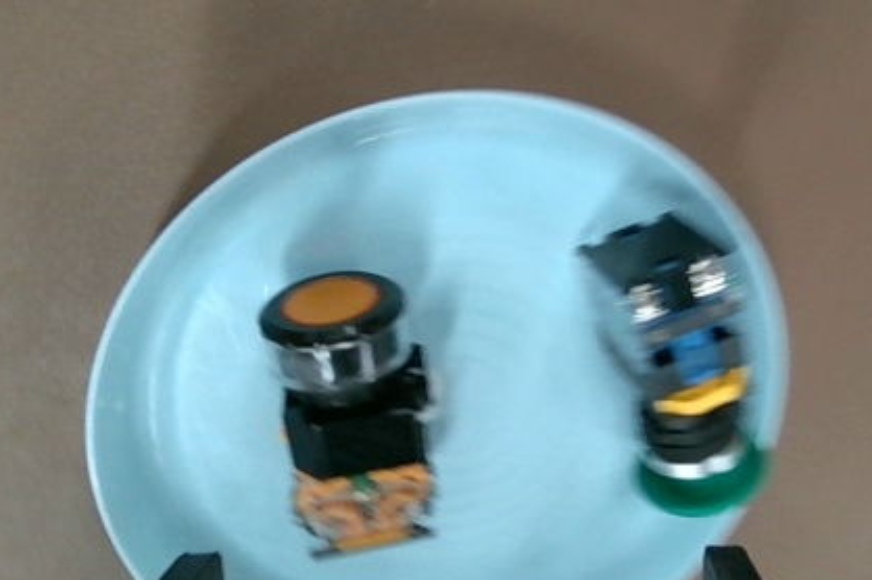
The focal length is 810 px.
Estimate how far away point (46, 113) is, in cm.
18.4
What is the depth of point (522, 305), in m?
0.226
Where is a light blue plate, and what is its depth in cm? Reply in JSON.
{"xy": [464, 197], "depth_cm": 21.0}
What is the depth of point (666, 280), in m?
0.198
